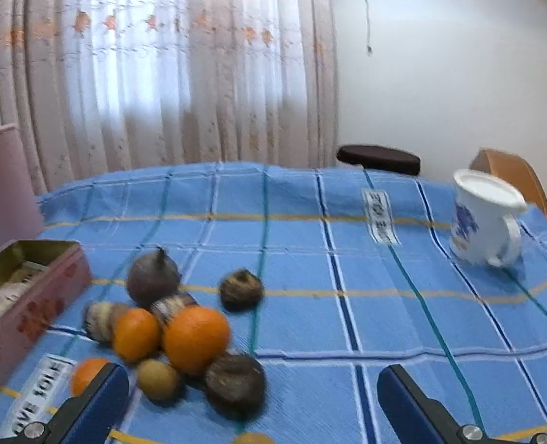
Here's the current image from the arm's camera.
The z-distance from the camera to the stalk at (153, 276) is 230 mm.
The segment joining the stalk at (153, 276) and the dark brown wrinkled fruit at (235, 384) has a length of 121 mm.
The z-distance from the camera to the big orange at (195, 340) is 165 mm.
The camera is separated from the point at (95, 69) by 922 mm.
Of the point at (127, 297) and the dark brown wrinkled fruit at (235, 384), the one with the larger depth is the point at (127, 297).
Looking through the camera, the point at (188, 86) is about 1356 mm away.
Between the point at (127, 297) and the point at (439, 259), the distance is 348 mm.
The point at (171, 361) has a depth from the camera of 167 mm.
